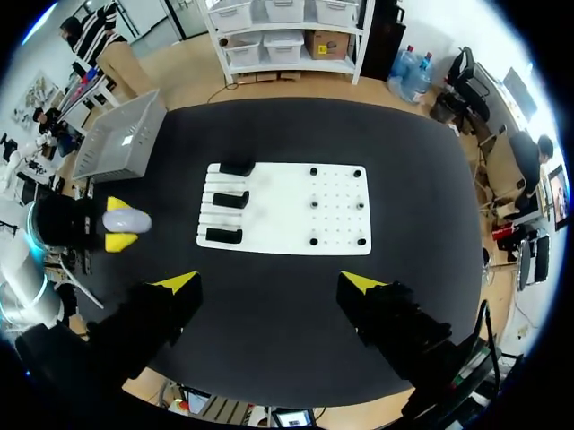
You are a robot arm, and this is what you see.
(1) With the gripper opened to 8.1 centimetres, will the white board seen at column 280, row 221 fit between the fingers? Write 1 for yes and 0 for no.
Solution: 0
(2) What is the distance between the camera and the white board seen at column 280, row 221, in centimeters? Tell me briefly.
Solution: About 30.7 centimetres.
